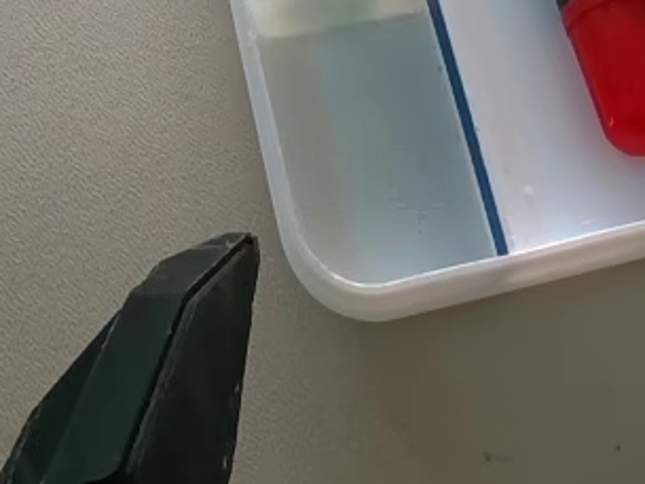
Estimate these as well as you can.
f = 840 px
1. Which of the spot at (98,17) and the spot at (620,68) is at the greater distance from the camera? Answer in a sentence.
It's the spot at (98,17).
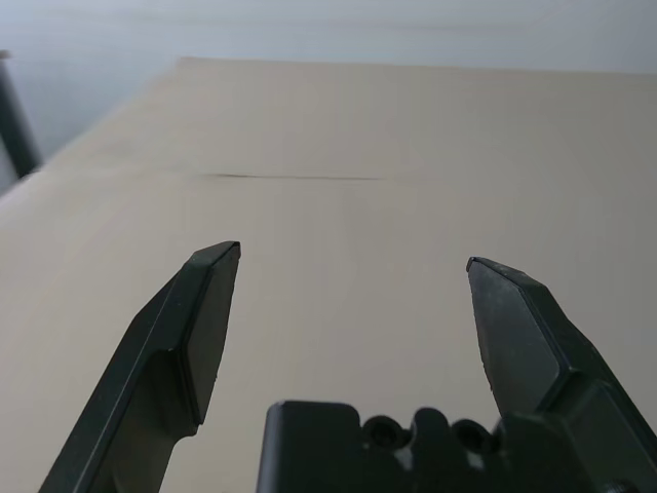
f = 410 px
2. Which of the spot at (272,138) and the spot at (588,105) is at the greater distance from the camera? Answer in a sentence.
It's the spot at (588,105).
